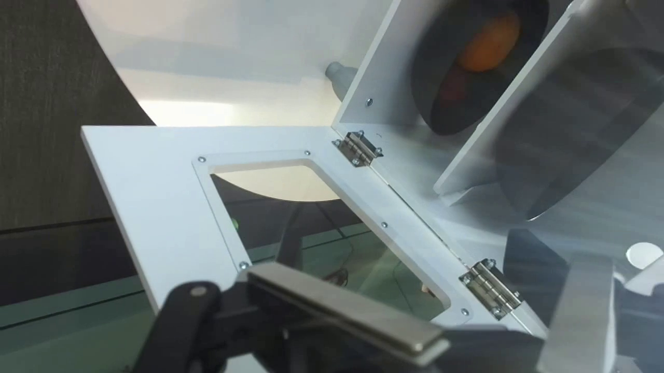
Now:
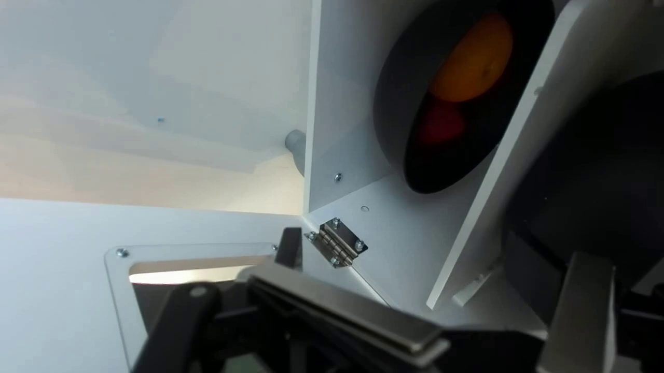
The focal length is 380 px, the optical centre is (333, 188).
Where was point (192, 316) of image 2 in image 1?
on the gripper
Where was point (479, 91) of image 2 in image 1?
[486, 67]
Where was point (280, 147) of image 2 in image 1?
[321, 73]
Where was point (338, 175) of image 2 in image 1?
[369, 99]
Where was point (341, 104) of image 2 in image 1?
[399, 38]
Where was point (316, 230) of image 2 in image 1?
[342, 137]
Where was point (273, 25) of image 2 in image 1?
out of view
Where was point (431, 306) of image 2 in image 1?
[437, 188]
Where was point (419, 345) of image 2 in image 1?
on the gripper
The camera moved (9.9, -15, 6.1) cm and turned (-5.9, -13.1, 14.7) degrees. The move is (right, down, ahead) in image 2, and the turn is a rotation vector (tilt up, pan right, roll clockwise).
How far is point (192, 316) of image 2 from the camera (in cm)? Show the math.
Match in image 1: it moves with the camera, so can't triangulate
Estimated depth ≈ 10.0 cm
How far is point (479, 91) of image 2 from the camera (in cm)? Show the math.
Match in image 1: (486, 67)
Lens distortion: small
Without the rotation = (486, 67) rotated by (5.9, 13.1, -14.7) degrees = (559, -50)
Shift in y = -50 - 91 = -141 px
Pixels from centre = -50 - 188 = -238 px
Depth = (focal length · move down - pixels from centre · move ahead) / shift = (380 · (-15) - (-238) · 6.1) / (-141) = (-5700 - (-1451.8)) / (-141) = -4248.2 / (-141) = 30.1 cm
